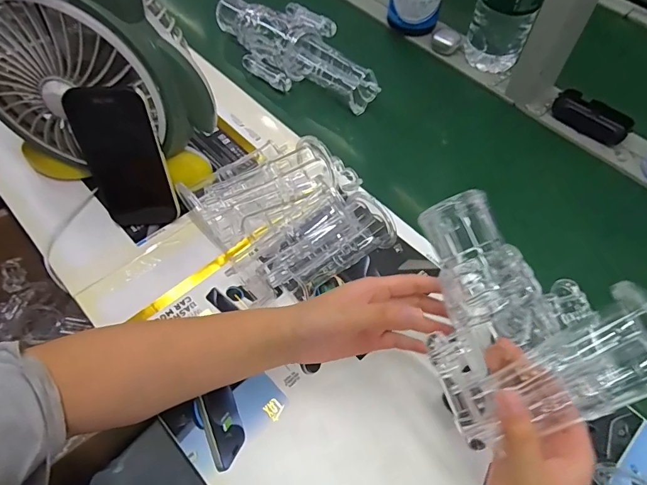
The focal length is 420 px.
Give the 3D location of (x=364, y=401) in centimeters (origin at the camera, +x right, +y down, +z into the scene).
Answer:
(4.1, 15.6, 39.4)

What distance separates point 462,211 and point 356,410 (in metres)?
0.216

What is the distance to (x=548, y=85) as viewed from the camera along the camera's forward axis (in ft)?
2.085

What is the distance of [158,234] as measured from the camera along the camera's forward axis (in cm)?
50.2

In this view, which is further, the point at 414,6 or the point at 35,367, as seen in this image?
the point at 414,6

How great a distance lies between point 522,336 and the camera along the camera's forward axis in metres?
0.284

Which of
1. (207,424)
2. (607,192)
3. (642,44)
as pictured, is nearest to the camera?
(207,424)

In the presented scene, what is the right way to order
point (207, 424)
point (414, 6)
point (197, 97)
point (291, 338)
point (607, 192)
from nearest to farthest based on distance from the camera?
point (291, 338), point (207, 424), point (197, 97), point (607, 192), point (414, 6)

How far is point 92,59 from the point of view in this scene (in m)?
0.423

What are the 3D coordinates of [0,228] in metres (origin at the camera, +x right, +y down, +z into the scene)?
(-0.503, -0.018, 0.684)

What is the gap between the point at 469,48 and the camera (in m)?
0.706

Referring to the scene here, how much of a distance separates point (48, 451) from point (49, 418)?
0.085 feet

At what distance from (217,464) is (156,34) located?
0.401 meters

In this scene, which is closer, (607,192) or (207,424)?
(207,424)

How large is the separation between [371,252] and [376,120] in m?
0.255

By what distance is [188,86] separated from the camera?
1.518ft

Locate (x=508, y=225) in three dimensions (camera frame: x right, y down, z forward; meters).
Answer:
(0.257, -0.022, 0.568)

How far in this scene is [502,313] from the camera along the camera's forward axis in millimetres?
290

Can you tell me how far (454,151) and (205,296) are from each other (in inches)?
15.51

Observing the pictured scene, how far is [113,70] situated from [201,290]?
229 mm

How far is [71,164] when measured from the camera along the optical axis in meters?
0.526

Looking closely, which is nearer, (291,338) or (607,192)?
(291,338)

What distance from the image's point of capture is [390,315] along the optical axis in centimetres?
30.5
